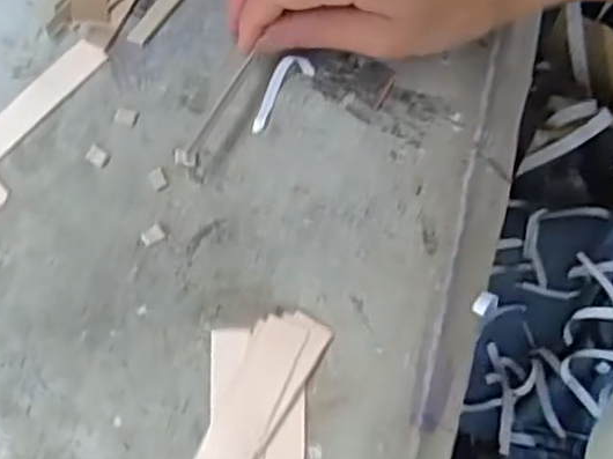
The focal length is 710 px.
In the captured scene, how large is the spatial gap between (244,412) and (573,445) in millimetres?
203

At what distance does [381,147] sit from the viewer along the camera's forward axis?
0.336 m

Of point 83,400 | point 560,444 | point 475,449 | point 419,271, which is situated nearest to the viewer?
point 83,400

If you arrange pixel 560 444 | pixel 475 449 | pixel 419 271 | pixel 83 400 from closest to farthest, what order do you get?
pixel 83 400 < pixel 419 271 < pixel 560 444 < pixel 475 449

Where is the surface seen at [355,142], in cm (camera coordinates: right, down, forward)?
(2.2, -4.1, 33.6)

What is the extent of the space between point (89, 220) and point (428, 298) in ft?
0.501

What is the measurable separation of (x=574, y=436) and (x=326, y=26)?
252mm

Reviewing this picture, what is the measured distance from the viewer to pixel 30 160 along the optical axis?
323 mm

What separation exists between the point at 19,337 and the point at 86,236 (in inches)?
2.08

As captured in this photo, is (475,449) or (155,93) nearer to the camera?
(155,93)

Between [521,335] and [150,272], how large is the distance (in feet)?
0.780

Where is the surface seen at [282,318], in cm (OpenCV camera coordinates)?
(-1.1, 3.7, 30.3)

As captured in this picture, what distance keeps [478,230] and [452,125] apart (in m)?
0.050

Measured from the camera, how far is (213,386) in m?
0.292

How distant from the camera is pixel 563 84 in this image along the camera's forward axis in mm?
483

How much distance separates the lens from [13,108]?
33.0cm

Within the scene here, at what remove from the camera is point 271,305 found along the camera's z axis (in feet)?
1.005

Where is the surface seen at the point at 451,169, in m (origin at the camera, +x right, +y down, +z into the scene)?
(0.064, -0.028, 0.334)

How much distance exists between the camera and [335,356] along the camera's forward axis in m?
0.301

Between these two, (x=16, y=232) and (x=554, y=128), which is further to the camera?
(x=554, y=128)

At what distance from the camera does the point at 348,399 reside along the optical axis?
296 millimetres

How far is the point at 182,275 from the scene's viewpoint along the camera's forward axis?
1.012ft

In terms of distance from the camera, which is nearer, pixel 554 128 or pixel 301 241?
pixel 301 241
